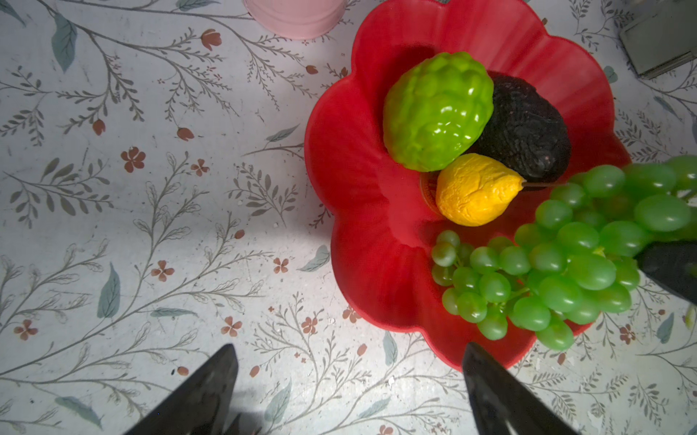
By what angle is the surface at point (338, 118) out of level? 50 degrees
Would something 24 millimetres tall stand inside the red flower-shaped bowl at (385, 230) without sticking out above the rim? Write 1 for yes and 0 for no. 1
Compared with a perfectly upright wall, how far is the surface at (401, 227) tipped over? 89 degrees
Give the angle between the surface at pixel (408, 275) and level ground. 43 degrees
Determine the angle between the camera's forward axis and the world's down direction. 10 degrees
